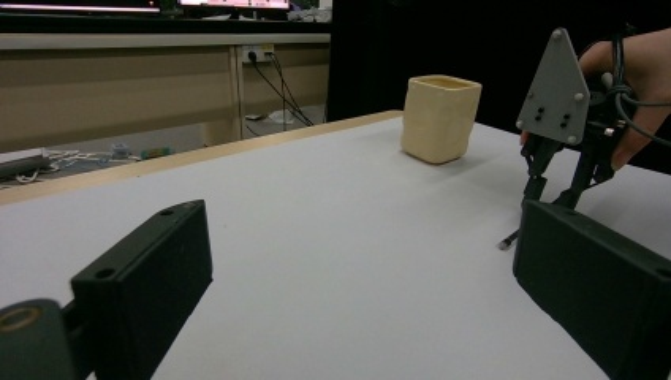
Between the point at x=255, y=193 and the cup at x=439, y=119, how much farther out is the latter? 0.071m
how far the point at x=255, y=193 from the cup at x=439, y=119 0.263m
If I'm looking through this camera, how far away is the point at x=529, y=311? 0.263m
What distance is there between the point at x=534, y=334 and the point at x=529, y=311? 0.023m
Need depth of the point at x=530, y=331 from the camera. 0.246m
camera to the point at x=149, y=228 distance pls 0.075m
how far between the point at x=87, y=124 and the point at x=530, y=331 1.598m
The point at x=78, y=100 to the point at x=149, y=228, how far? 1.561m
